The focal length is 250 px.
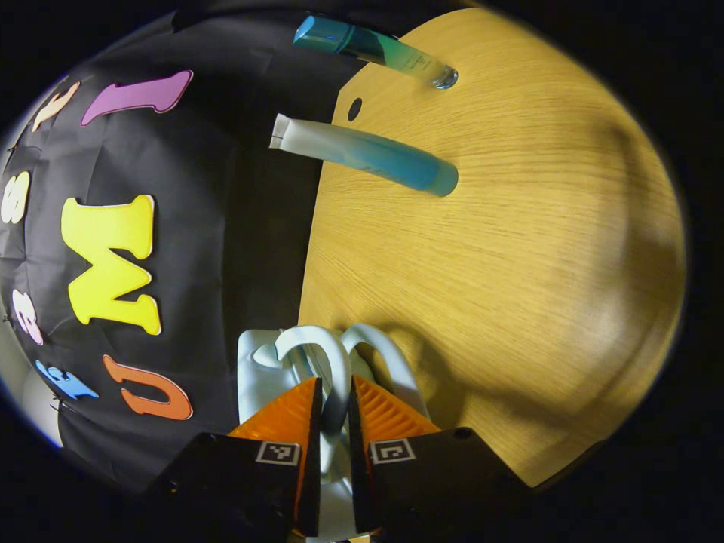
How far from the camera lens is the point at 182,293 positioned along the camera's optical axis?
0.38 metres

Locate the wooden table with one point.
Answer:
[498, 264]

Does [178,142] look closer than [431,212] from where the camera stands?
No

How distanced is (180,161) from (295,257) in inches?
12.82

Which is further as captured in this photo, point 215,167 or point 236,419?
point 236,419

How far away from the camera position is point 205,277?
0.39m

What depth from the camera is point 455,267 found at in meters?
0.14

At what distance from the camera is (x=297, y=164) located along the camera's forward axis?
0.41 m

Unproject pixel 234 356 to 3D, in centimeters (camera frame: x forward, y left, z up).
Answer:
(45.9, 28.6, -22.2)

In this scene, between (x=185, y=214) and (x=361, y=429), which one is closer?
(x=361, y=429)

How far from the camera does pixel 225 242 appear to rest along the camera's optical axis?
0.39 m

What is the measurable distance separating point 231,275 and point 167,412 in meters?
0.59

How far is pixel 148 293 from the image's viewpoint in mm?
346

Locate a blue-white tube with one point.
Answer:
(370,154)

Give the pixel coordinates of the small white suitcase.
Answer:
[253, 361]

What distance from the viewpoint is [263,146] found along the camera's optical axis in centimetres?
36.6

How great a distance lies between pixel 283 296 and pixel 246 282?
0.08 metres

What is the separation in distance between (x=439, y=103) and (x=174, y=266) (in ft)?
1.64

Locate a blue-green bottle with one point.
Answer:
(376, 50)

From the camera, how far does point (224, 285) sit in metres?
0.41

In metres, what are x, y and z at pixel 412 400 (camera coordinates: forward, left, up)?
(0.107, -0.028, -0.076)
